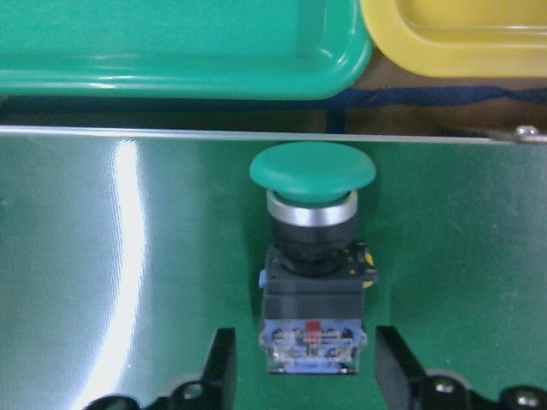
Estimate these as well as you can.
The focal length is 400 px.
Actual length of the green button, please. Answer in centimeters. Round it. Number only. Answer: 4
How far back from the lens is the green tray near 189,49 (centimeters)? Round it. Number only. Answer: 20
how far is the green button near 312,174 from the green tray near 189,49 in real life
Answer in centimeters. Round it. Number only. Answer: 12
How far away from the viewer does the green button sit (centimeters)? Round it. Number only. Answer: 13
